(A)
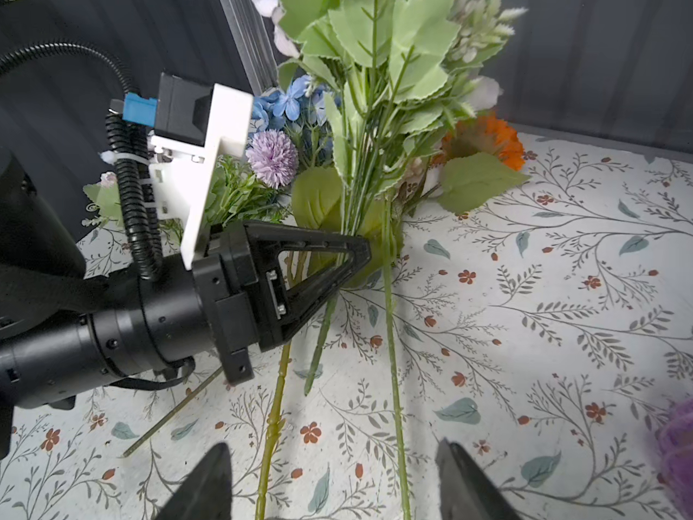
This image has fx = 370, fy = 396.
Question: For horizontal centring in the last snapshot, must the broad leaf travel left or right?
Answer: left

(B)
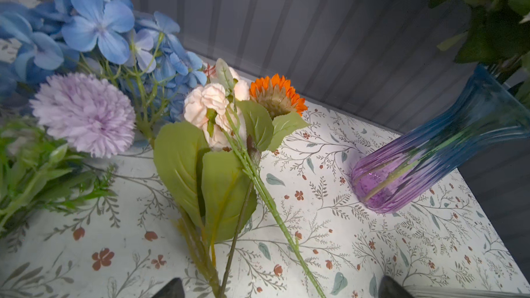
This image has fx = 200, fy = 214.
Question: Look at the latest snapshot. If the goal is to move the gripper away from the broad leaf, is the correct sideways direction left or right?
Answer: right

